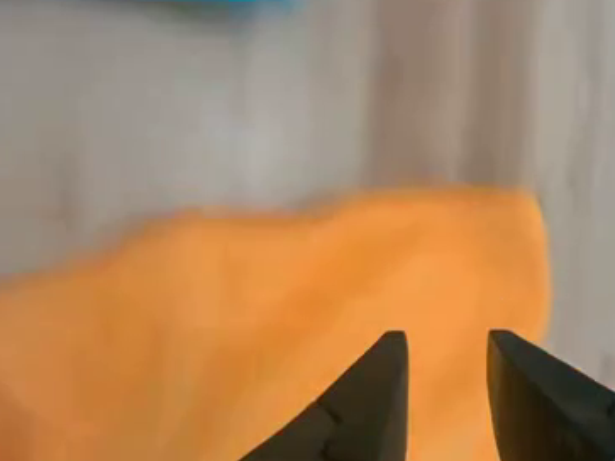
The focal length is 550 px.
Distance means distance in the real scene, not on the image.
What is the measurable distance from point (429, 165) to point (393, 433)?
155 millimetres

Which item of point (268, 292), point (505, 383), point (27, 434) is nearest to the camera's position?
point (505, 383)

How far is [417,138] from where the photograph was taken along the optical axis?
0.211 metres

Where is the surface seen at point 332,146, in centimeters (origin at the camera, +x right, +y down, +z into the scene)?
(1.0, -2.9, 19.5)

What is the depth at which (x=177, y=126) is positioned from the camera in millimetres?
173

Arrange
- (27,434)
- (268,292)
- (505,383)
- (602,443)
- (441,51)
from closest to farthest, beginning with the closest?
(602,443), (505,383), (27,434), (268,292), (441,51)

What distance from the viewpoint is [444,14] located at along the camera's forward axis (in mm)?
216

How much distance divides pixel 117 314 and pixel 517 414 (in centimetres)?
11.6

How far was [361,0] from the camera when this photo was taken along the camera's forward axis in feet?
0.657

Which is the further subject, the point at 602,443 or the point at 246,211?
the point at 246,211

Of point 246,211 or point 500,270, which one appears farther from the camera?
point 500,270

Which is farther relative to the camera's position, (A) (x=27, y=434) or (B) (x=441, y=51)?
(B) (x=441, y=51)

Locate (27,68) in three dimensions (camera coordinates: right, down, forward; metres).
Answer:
(-0.072, -0.042, 0.158)

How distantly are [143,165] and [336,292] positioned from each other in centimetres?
7.1

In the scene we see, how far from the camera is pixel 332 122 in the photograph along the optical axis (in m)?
0.195

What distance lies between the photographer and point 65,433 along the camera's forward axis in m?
0.154

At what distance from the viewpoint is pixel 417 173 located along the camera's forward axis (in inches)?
8.30

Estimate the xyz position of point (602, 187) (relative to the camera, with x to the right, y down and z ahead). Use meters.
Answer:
(0.149, -0.022, 0.262)

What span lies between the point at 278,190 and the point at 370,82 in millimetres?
54

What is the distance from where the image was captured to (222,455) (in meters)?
0.172

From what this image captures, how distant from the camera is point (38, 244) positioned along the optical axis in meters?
0.158

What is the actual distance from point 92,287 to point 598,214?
0.230m
